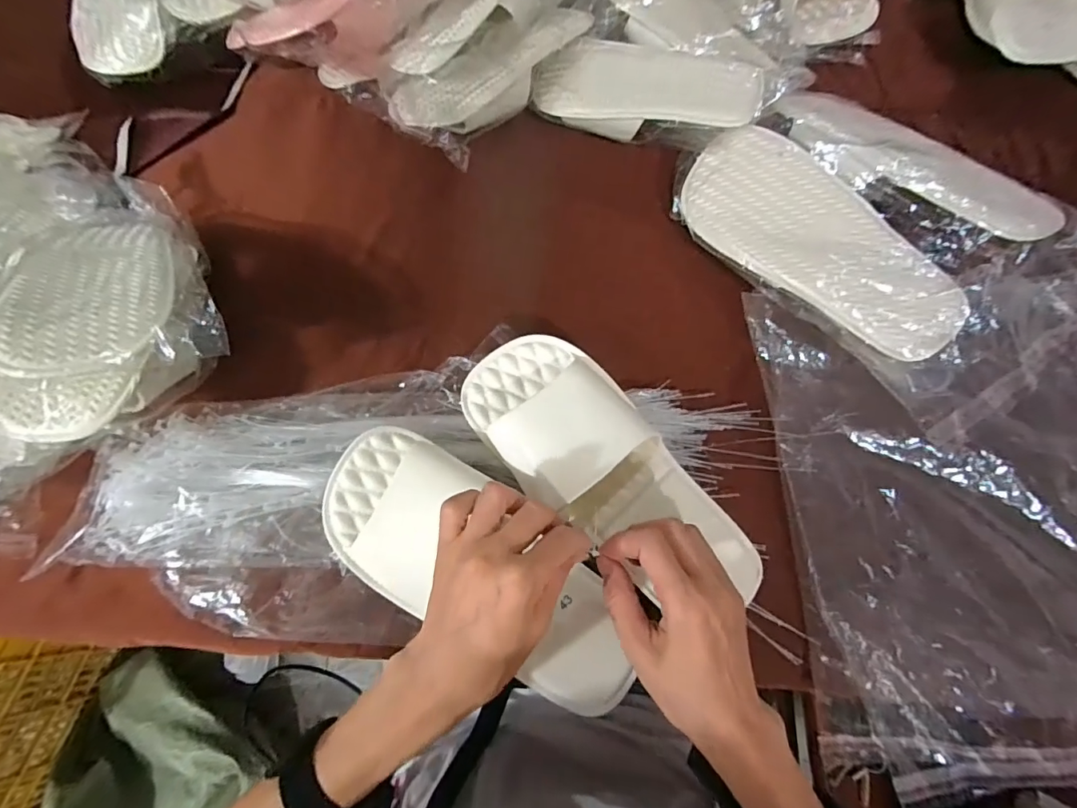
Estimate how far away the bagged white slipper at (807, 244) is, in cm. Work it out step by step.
Edges: (694, 160), (963, 325)
Actual size across the view ~ 29.3 cm
Apparent size = sqrt((963 - 694)**2 + (325 - 160)**2) = 316 px
Focal length ~ 470 px
Depth = focal length * actual size / apparent size = 470 * 29.3 / 316 = 43.6 cm
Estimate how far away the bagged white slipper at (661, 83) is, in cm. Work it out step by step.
Edges: (533, 77), (765, 89)
Actual size across the view ~ 24.1 cm
Apparent size = sqrt((765 - 533)**2 + (89 - 77)**2) = 232 px
Depth = focal length * actual size / apparent size = 470 * 24.1 / 232 = 48.8 cm
